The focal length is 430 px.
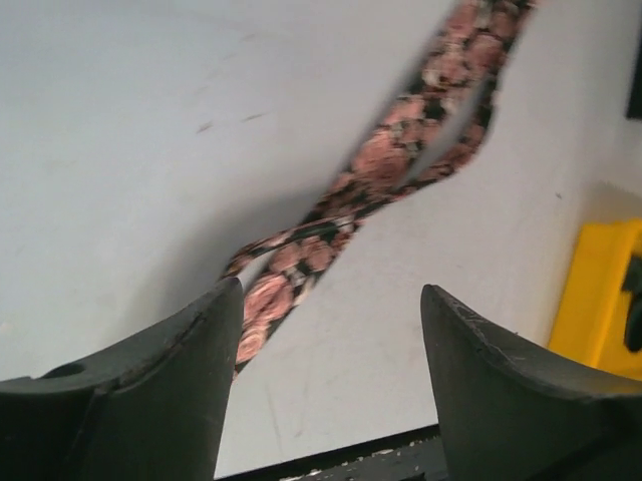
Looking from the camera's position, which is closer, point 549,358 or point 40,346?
point 549,358

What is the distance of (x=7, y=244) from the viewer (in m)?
0.222

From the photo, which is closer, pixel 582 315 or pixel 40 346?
pixel 40 346

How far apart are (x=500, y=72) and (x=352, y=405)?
0.317 meters

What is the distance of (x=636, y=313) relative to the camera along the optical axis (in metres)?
0.594

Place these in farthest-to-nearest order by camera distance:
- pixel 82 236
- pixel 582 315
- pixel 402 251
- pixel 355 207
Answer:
pixel 582 315, pixel 402 251, pixel 355 207, pixel 82 236

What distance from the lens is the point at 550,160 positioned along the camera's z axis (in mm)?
436

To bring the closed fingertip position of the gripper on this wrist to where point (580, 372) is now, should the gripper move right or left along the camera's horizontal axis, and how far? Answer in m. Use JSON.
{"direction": "right", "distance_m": 0.042}

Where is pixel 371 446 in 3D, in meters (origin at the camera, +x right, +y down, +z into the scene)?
(0.047, 0.190, 0.394)

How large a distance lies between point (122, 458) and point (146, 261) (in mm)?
205

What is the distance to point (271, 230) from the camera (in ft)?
0.967

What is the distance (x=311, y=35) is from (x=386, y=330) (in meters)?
0.238

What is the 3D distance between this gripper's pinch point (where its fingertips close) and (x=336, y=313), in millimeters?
194

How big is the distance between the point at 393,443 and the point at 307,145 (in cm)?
29.4

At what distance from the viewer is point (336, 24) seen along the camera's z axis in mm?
285

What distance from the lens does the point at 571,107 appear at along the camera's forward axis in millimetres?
436

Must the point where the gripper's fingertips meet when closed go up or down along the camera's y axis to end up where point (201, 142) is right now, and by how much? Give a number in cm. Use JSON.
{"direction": "up", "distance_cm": 7.6}

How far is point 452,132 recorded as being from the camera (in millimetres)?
359

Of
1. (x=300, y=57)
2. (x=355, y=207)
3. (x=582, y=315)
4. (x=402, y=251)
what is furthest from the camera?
(x=582, y=315)

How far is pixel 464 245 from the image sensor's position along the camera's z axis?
15.66 inches

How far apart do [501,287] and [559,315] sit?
12.6 cm

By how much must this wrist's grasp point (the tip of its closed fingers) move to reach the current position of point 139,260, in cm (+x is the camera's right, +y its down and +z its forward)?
(-10.9, -0.7, 10.7)

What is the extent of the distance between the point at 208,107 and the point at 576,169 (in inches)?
16.05

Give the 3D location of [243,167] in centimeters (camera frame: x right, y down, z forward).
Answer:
(-4.9, -4.6, 27.5)

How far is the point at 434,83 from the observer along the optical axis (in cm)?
33.4

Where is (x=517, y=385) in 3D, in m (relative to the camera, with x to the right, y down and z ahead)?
(0.033, 0.024, 0.070)

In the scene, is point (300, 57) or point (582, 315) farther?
point (582, 315)
